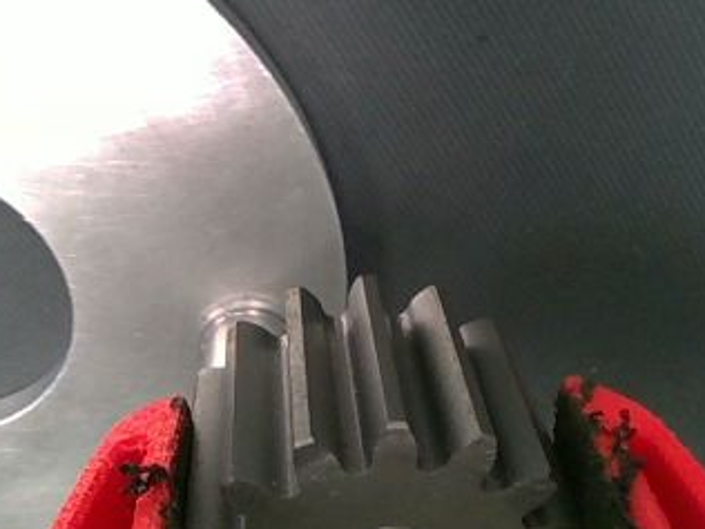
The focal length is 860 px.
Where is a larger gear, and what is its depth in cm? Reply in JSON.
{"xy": [382, 510], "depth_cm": 8.2}
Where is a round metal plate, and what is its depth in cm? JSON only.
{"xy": [30, 56], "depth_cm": 11.8}
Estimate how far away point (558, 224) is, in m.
0.141
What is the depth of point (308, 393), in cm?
8.3
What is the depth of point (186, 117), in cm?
12.3
